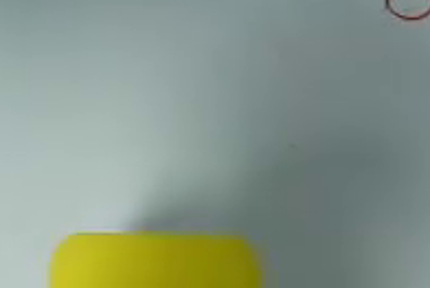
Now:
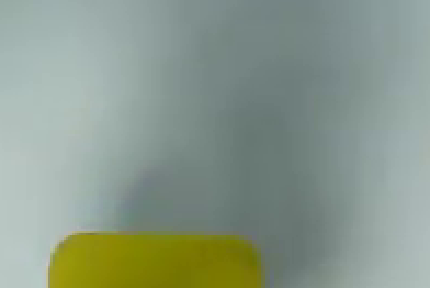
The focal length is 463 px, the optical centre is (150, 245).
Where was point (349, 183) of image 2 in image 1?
[168, 74]
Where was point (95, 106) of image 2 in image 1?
out of view
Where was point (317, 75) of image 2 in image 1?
out of view
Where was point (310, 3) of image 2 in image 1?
out of view
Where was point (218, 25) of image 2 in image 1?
out of view
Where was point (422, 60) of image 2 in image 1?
out of view
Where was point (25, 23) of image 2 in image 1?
out of view
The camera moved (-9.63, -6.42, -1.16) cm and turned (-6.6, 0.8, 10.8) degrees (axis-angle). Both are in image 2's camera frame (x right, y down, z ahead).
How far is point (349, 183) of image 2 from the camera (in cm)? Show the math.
In image 1: (168, 74)
Lens distortion: too large to triangulate
Depth by eye ≈ 18.5 cm
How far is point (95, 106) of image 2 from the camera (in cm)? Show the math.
In image 1: out of view, so can't triangulate
Depth by eye ≈ 18.1 cm
